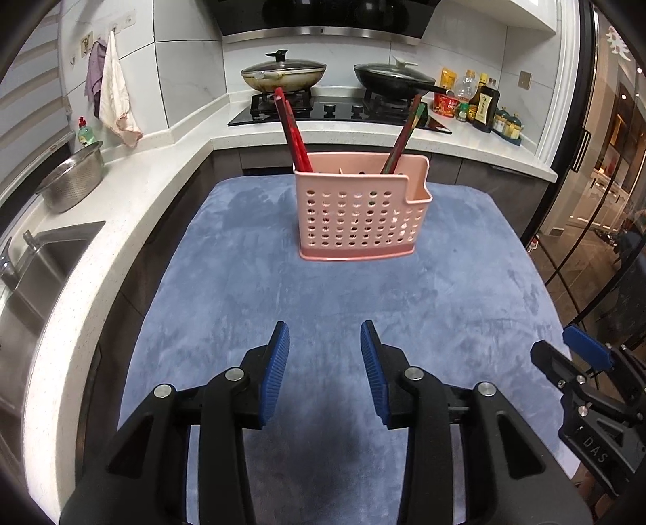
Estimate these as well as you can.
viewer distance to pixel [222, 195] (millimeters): 483
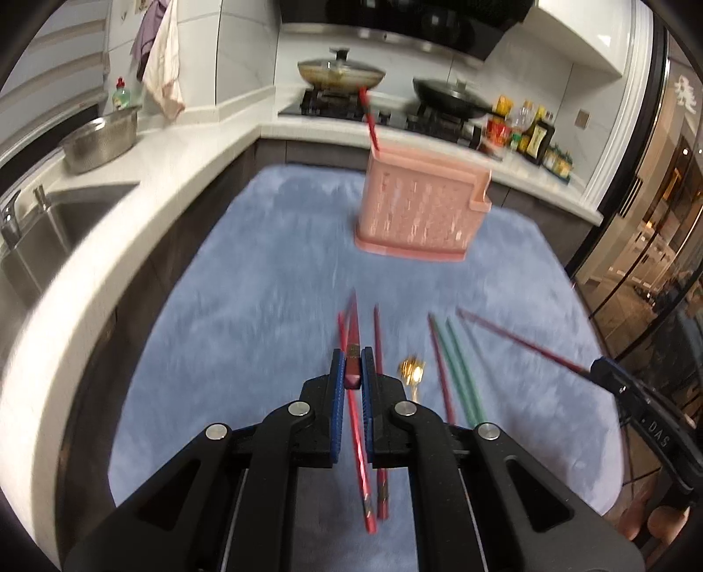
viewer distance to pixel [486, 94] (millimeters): 938
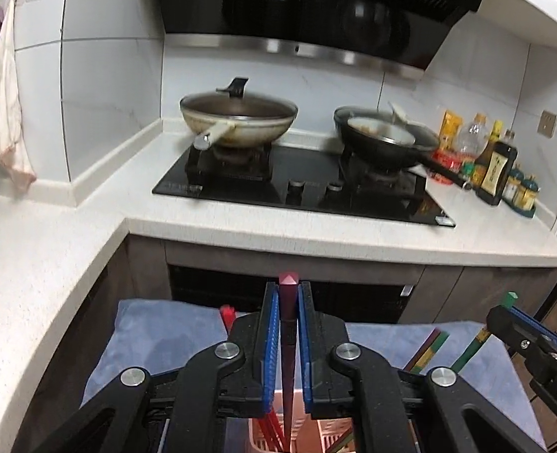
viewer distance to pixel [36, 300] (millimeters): 354
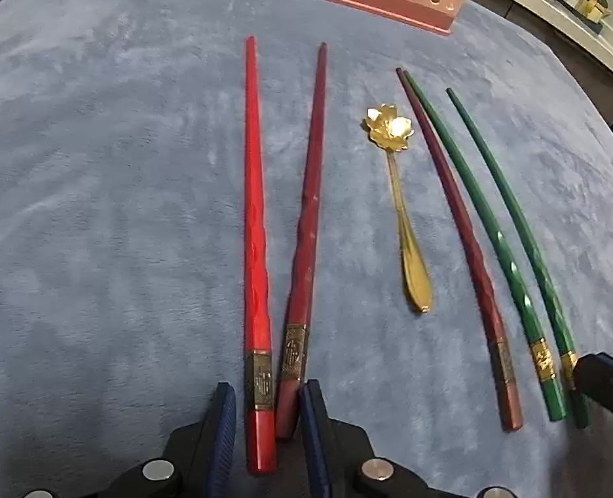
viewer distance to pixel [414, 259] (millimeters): 170
